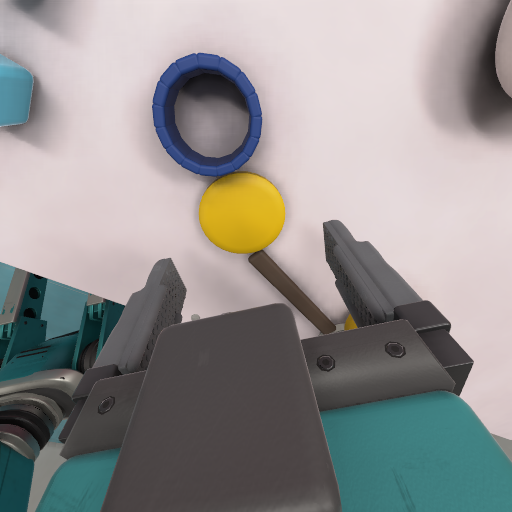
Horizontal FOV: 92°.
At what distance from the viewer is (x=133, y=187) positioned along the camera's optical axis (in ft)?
0.635

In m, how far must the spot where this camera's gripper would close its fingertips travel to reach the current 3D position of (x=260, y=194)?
0.061

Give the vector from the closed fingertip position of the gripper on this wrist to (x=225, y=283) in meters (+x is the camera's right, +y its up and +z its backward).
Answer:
(-0.027, -0.026, -0.092)

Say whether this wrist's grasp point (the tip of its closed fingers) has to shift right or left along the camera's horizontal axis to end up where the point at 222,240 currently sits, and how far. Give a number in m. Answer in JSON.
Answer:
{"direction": "left", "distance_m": 0.025}

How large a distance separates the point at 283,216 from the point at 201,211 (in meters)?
0.067

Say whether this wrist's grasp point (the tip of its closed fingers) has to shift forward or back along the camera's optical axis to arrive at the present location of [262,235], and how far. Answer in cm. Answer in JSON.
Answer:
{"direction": "forward", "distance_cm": 5.5}

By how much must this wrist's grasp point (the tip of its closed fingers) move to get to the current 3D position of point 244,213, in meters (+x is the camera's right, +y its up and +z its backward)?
(-0.006, 0.036, -0.043)

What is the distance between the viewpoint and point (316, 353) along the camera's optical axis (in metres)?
0.067

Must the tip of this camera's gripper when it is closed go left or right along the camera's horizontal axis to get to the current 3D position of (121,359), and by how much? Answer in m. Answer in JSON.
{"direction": "left", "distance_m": 0.047}

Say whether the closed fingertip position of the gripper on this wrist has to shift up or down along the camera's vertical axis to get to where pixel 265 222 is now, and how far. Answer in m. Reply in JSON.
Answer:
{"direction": "up", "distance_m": 0.029}

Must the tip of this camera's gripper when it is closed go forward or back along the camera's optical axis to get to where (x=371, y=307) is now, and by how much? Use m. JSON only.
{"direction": "back", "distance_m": 0.068}

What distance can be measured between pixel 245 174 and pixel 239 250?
2.60 inches

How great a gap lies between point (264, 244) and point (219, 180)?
0.218 ft

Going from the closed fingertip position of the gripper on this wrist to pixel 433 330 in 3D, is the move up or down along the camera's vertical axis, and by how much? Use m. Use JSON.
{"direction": "down", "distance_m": 0.021}

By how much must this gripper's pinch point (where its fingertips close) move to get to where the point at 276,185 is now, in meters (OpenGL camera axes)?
(0.020, 0.058, -0.041)

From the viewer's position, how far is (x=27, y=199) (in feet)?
0.635

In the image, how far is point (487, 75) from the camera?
0.168 meters

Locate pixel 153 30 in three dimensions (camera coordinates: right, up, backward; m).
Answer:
(-0.060, 0.132, -0.146)

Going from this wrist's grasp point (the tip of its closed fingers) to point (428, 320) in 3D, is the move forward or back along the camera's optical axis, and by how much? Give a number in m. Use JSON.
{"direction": "back", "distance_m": 0.081}

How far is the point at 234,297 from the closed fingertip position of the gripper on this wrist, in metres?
0.113
